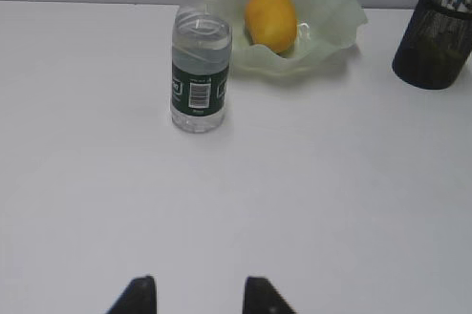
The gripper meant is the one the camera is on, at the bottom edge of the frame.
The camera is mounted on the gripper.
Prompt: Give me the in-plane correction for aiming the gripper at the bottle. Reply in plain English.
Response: 6 millimeters to the right and 18 millimeters up to line up with the bottle.

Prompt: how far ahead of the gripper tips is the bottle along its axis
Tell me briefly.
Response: Around 357 millimeters forward.

